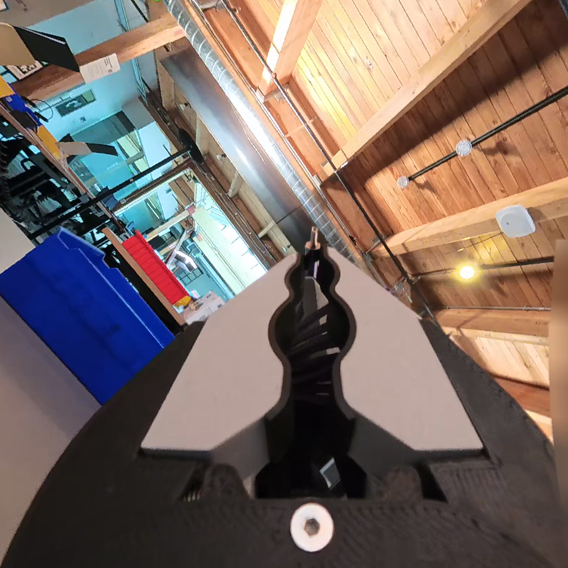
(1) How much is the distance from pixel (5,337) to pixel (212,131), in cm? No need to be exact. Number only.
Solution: 465
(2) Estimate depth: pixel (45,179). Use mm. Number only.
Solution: 3876
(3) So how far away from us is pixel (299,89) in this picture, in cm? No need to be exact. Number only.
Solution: 427
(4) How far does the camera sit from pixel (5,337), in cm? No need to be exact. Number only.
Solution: 39
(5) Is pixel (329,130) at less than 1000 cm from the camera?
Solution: Yes.
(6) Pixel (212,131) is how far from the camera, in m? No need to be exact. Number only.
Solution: 4.54
